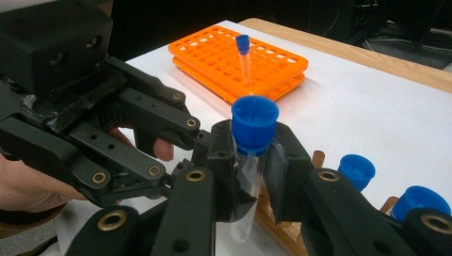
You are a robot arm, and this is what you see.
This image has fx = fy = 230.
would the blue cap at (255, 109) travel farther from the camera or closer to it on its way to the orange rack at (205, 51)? farther
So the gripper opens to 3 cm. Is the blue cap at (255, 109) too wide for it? no
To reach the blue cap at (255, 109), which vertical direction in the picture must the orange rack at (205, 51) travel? down
